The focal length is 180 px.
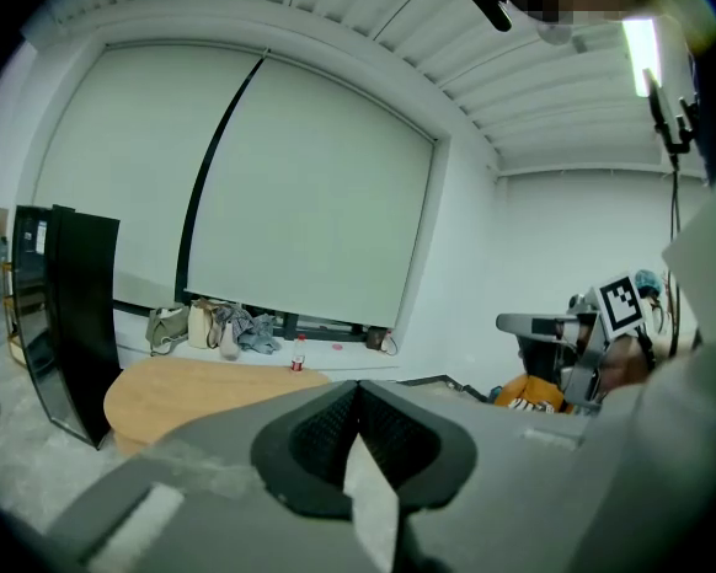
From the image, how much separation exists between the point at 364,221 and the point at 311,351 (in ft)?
3.533

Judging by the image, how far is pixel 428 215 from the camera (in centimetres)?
153.7

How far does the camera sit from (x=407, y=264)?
162.3 centimetres

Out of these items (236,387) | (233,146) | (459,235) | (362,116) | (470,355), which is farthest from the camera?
(470,355)

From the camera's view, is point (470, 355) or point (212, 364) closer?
point (212, 364)

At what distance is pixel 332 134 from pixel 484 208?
172.8 centimetres

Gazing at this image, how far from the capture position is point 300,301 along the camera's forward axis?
4.377ft

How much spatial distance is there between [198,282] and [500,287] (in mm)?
2763

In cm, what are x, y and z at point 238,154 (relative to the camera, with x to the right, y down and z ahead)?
(-79.5, -88.9, 93.9)

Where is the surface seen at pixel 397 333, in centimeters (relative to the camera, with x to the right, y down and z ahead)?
(36.0, 42.6, 162.0)

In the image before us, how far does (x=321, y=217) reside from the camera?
4.137 ft

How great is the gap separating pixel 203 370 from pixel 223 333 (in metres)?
0.291

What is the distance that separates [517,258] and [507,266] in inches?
5.28

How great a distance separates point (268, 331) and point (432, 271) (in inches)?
55.71

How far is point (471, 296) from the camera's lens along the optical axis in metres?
1.882

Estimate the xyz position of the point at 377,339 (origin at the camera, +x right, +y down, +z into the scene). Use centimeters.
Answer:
(17.2, 48.2, 162.3)

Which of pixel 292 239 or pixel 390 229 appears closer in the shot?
pixel 292 239

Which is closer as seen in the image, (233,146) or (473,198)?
(233,146)

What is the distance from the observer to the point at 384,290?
157.4 centimetres

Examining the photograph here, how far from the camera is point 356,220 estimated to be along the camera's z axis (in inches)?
53.66

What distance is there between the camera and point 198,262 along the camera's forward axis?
3.317 ft

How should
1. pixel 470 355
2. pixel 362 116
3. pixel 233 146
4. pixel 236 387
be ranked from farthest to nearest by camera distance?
1. pixel 470 355
2. pixel 362 116
3. pixel 233 146
4. pixel 236 387

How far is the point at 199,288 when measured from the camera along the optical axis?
41.21 inches
